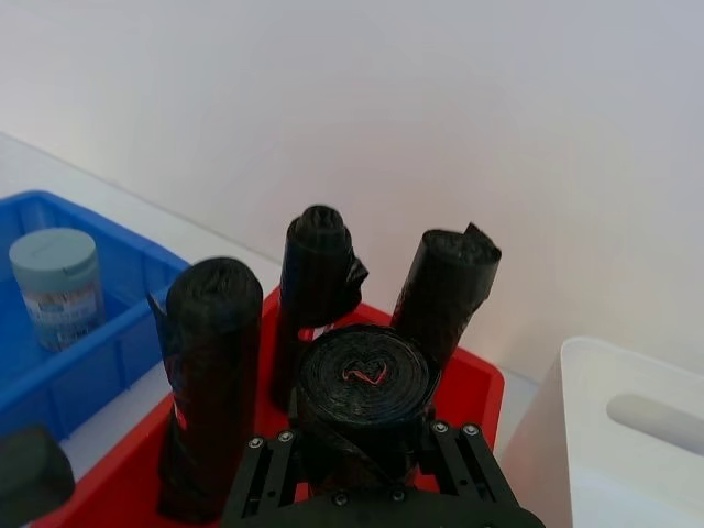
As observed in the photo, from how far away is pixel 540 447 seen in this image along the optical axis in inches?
9.62

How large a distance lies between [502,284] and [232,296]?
0.879 ft

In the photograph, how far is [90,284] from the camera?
0.992ft

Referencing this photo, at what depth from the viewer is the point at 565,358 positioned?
279 millimetres

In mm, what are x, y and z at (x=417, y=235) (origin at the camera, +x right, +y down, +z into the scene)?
(60, -25, 386)

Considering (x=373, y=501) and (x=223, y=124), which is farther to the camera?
(x=223, y=124)

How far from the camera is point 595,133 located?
0.955 ft

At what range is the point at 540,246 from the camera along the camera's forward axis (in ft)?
1.129

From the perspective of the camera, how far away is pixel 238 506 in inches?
4.51

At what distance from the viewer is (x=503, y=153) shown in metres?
0.323

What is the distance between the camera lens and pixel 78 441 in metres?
0.276

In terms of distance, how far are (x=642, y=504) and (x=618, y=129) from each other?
272mm

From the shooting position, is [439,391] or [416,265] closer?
[416,265]

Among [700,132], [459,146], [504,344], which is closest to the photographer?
[700,132]

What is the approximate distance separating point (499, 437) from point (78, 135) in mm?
557

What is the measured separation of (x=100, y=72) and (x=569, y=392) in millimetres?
528

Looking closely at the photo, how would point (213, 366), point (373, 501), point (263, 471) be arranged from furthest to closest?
point (213, 366)
point (263, 471)
point (373, 501)

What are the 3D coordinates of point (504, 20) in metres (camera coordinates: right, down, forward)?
(0.102, -0.161, 0.283)

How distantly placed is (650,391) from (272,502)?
282mm

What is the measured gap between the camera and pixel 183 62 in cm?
40.1

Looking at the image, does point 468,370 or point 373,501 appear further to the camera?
point 468,370

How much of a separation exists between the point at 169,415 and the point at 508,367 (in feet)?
1.014

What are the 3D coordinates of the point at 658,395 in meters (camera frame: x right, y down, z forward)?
(0.206, 0.087, 0.286)
